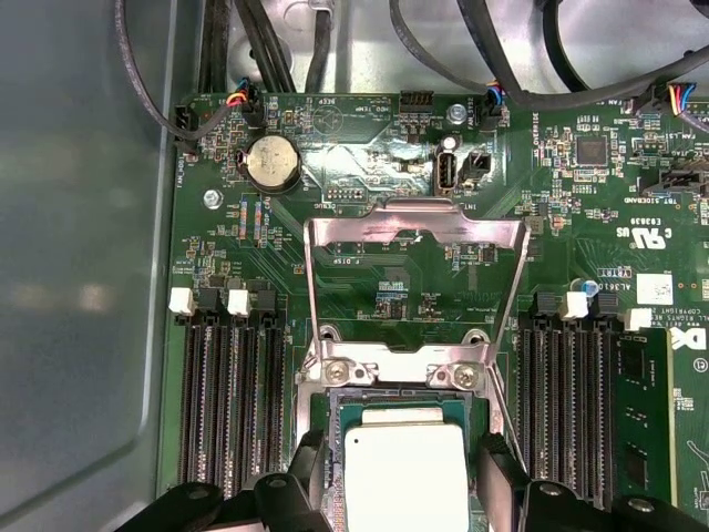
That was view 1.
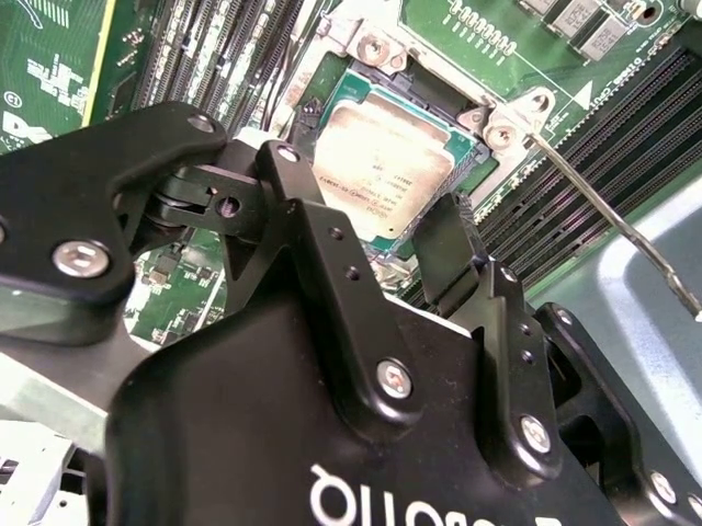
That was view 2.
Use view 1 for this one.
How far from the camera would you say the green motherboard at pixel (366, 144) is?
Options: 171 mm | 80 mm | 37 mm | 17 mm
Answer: 171 mm
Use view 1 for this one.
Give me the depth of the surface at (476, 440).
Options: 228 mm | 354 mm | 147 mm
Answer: 147 mm
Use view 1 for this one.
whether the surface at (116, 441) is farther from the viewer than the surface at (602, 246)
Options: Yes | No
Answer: No
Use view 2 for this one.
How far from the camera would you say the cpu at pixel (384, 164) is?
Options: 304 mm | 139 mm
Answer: 139 mm
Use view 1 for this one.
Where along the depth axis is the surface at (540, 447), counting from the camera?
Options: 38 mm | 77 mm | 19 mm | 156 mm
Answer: 156 mm
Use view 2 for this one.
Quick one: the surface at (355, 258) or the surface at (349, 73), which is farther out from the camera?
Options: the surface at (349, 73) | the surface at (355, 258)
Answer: the surface at (349, 73)
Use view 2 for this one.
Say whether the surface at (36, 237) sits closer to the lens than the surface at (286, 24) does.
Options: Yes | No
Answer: Yes
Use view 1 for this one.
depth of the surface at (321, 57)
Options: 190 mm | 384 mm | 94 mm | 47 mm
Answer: 190 mm
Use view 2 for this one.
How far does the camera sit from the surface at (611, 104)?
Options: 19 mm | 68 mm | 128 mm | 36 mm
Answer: 128 mm
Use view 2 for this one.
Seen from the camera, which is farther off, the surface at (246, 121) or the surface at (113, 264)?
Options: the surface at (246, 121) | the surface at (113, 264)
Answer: the surface at (246, 121)
